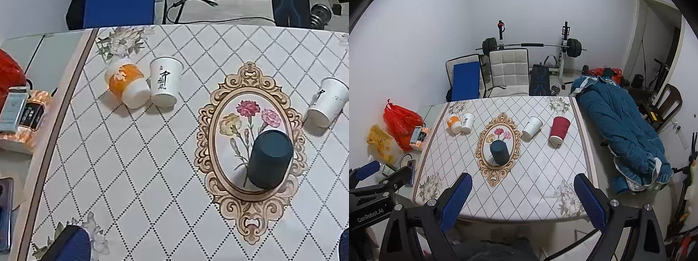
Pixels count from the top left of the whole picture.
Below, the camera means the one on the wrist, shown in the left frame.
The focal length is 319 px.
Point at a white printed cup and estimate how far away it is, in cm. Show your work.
Pixel: (164, 81)
Edge pixels: (166, 56), (166, 111)
Size in pixels = 111 - 56 = 55 px
Actual size ≈ 11.2 cm
Distance = focal length * actual size / size in pixels = 319 * 11.2 / 55 = 65.0 cm
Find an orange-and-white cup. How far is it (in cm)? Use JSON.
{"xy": [124, 83], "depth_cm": 60.6}
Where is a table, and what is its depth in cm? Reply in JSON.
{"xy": [159, 251], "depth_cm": 49.4}
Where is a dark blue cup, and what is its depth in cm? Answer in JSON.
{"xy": [269, 158], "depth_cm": 48.1}
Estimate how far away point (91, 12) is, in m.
1.135
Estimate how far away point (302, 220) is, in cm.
52.0
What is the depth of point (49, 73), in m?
0.716
